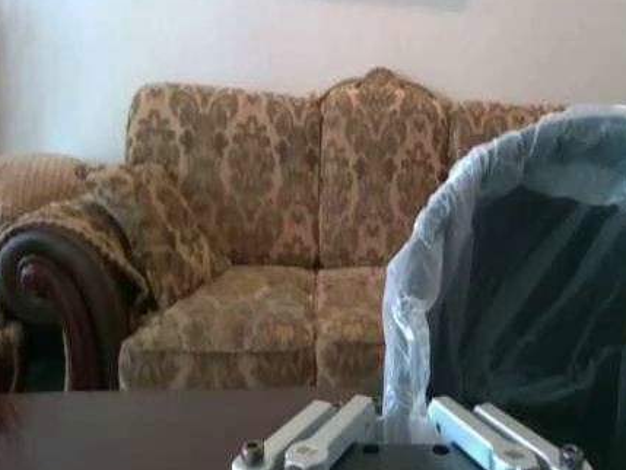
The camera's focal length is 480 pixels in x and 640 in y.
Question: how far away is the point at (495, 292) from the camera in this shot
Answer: around 29.4 centimeters

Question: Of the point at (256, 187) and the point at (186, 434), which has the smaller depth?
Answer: the point at (186, 434)

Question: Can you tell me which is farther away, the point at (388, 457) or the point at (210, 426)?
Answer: the point at (210, 426)

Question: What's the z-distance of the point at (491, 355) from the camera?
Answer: around 29.9 centimeters

